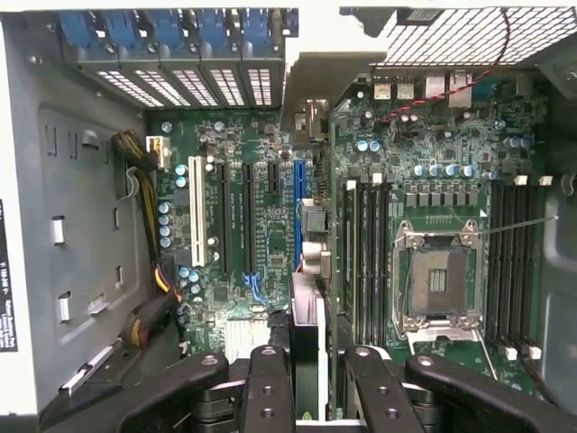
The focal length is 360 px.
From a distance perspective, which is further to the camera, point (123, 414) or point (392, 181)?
point (392, 181)

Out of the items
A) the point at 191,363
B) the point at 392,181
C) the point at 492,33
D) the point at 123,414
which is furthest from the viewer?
the point at 392,181

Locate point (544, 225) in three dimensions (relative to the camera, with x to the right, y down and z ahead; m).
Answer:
(0.219, 0.004, 0.298)

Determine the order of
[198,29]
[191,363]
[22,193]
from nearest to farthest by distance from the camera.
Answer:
1. [191,363]
2. [22,193]
3. [198,29]

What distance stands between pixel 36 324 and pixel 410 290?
10.17 inches

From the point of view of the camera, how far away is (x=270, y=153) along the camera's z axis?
0.942 feet

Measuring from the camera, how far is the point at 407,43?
0.203 meters

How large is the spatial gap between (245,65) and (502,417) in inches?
7.01

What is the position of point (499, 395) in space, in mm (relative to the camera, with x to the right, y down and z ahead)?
(50, 41, 83)

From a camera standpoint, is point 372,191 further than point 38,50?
Yes

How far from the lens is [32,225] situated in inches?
5.96

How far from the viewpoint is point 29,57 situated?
151 mm

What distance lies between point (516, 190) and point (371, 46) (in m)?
0.261

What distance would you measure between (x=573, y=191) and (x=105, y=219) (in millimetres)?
339

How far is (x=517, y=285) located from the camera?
300 millimetres

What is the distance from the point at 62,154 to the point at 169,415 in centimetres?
14.5

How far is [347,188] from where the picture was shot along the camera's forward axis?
271mm

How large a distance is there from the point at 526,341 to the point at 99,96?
0.373 metres

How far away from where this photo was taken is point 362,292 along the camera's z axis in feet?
0.976

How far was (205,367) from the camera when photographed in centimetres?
9.6

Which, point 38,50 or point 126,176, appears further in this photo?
point 126,176

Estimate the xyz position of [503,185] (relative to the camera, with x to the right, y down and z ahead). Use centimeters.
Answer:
(17.1, -2.8, 27.9)

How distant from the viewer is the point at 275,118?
0.285 meters
